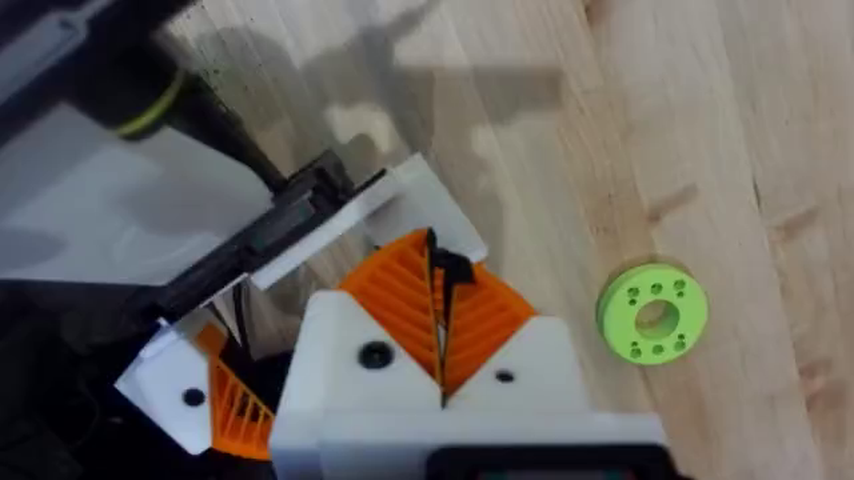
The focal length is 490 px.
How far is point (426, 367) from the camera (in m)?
0.15
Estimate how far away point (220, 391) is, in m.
0.23
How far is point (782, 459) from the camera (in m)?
0.48
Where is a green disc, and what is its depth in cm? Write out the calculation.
Location: (654, 304)
Edges: (615, 352), (690, 276)
Apparent size = √((690 − 615)² + (352 − 276)²) = 107 px
Actual size ≈ 8.7 cm
Distance = focal length × actual size / apparent size = 490 × 8.7 / 107 = 39.8 cm
